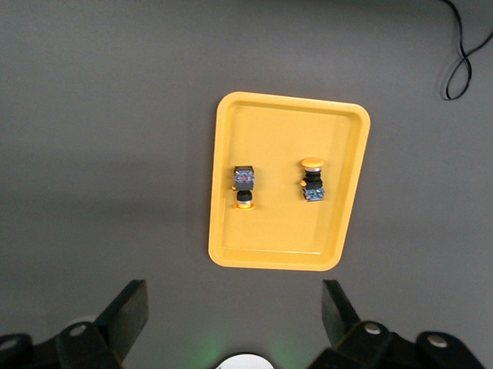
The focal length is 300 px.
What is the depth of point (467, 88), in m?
0.530
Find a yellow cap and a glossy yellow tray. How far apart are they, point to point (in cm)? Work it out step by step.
Yellow cap: pixel (310, 161), depth ≈ 53.5 cm
Glossy yellow tray: pixel (267, 132), depth ≈ 53.5 cm
Gap across the image ≈ 9.3 cm
Depth gap = 53.5 - 53.5 = 0.0 cm
Distance = sqrt(gap across the image^2 + depth gap^2) = sqrt(9.3^2 + 0.0^2) = 9.3 cm
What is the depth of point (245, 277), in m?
0.633
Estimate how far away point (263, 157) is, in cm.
55.0
